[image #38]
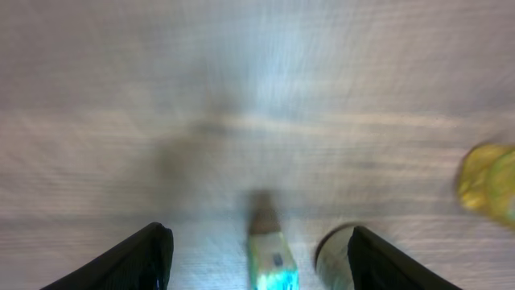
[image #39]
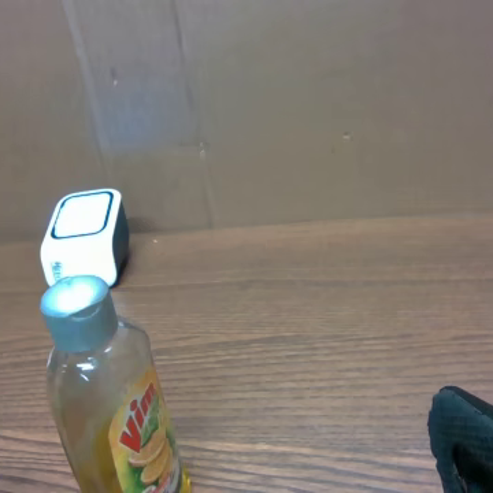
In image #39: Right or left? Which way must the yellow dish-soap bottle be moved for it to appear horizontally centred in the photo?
right
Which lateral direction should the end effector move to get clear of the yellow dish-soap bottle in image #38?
left
